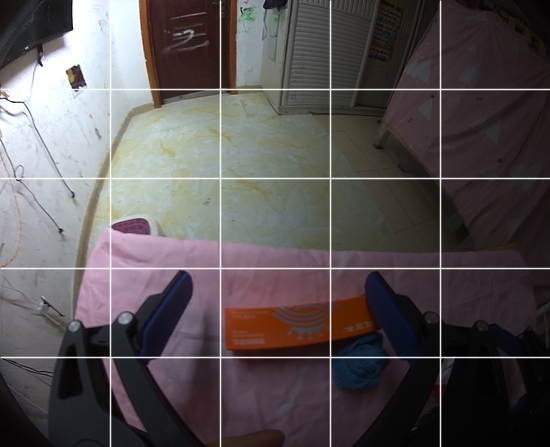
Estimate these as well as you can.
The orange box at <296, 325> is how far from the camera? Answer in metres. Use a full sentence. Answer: The estimated depth of the orange box at <296, 325> from the camera is 0.10 m.
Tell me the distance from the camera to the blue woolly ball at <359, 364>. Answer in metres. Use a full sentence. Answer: Looking through the camera, the blue woolly ball at <359, 364> is about 0.09 m away.
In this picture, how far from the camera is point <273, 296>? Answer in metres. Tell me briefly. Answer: The camera sees point <273, 296> at a depth of 0.13 m.
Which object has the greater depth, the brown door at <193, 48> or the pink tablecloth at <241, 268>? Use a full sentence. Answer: Between the brown door at <193, 48> and the pink tablecloth at <241, 268>, the greater distance from the camera belongs to the brown door.
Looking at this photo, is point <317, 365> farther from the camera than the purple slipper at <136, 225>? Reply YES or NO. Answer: NO
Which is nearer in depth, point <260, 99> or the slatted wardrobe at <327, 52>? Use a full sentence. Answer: Measured from the camera, the closer of point <260, 99> and the slatted wardrobe at <327, 52> is the slatted wardrobe at <327, 52>.
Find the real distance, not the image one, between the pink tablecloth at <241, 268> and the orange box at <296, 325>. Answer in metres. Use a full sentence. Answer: From the pink tablecloth at <241, 268> to the orange box at <296, 325> it is 0.05 m.
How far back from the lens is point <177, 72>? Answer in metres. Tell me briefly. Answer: The camera sees point <177, 72> at a depth of 1.58 m.
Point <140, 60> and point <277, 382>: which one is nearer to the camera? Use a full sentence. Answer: Of point <140, 60> and point <277, 382>, the camera is closer to point <277, 382>.
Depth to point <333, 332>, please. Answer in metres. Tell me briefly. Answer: Point <333, 332> is at a depth of 0.10 m.
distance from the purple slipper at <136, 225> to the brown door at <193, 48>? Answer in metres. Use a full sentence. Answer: distance from the purple slipper at <136, 225> to the brown door at <193, 48> is roughly 1.73 m
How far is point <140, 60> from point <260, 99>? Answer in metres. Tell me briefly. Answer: As the crow flies, point <140, 60> to point <260, 99> is 1.33 m.
